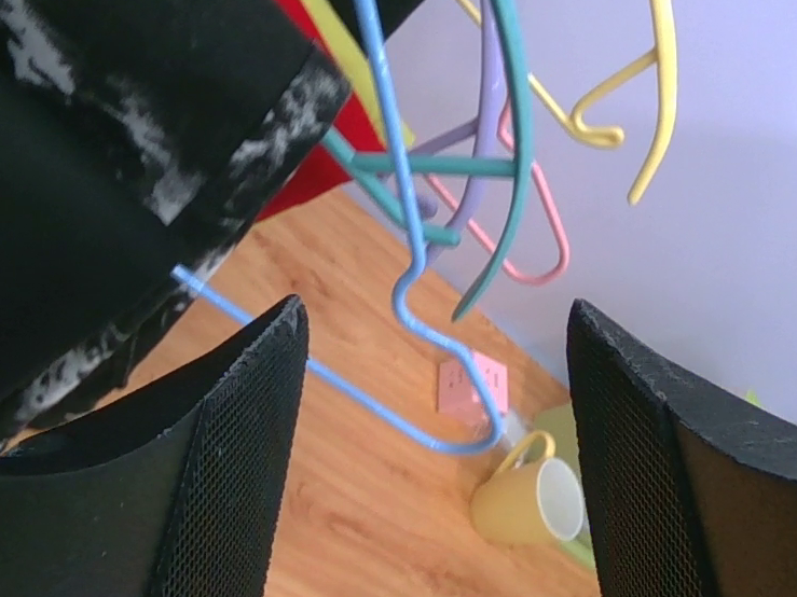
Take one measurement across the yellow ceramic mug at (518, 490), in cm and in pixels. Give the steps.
True size ≈ 9.7 cm
Edge pixels: (502, 462), (549, 542)
Size in pixels = √((549 - 502)² + (542 - 462)²) = 93 px
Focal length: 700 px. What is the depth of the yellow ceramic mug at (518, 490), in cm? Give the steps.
Depth = focal length × true size / size in pixels = 700 × 9.7 / 93 = 73.0 cm
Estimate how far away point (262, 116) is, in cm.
22.3
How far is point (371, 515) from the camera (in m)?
0.676
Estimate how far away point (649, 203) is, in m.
0.777
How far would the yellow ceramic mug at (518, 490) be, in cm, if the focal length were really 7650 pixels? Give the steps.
Depth = focal length × true size / size in pixels = 7650 × 9.7 / 93 = 797.9 cm
